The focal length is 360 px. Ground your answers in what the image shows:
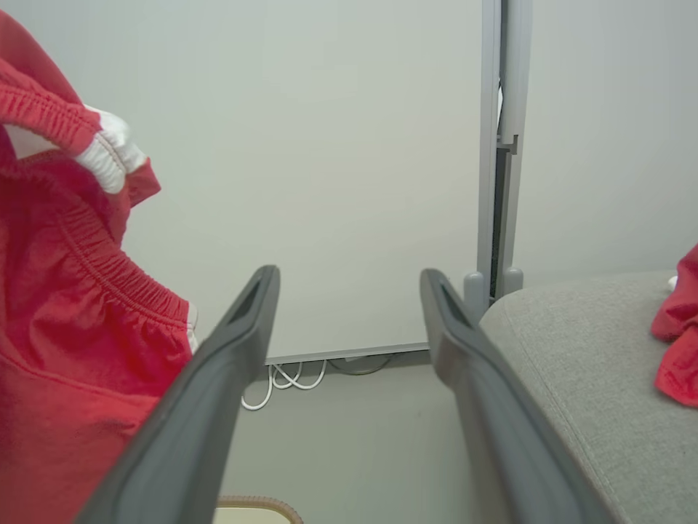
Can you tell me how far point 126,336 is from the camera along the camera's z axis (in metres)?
0.177

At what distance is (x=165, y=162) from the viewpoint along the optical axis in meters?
0.622

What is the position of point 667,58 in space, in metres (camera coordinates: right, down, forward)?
(0.526, -0.337, 0.551)

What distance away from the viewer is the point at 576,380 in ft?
0.983

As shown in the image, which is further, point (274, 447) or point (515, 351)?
point (274, 447)

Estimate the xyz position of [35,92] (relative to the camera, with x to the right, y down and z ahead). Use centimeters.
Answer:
(-11.1, -6.0, 12.2)

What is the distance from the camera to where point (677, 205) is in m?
0.657

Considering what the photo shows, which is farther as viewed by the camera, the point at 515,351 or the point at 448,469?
the point at 448,469

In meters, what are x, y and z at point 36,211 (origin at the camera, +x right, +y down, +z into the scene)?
(-0.136, -0.022, 0.152)

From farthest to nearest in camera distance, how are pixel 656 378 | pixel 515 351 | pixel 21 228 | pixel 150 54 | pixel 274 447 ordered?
pixel 274 447, pixel 150 54, pixel 515 351, pixel 656 378, pixel 21 228

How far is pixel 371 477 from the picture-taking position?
603mm

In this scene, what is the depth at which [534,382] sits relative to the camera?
327 millimetres

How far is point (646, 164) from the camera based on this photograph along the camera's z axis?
625 millimetres

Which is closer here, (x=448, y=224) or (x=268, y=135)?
(x=268, y=135)

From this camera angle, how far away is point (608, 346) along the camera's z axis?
1.036 ft

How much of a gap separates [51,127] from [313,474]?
651 millimetres

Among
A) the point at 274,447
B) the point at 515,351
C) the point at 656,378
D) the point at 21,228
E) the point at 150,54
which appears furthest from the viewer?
the point at 274,447

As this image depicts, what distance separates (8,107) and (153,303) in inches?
4.05

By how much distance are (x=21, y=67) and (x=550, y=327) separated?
438mm

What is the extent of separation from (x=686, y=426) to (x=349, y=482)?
50.6 centimetres

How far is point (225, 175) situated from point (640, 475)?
25.60 inches

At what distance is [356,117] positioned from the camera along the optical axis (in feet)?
1.951

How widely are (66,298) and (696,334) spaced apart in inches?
16.20
